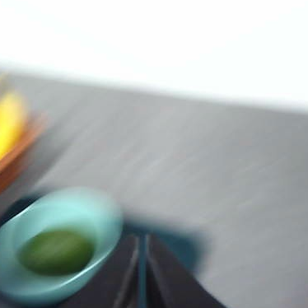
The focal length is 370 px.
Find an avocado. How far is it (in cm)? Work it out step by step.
Location: (57, 251)
Opposite edges: (20, 253), (93, 253)
Size in the image = 93 - 20 = 73 px
True size: about 8.2 cm
Distance from the camera = focal length * true size / size in the image = 370 * 8.2 / 73 = 41.6 cm
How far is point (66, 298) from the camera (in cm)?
39.2
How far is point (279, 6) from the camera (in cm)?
59.6
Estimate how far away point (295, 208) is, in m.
0.49
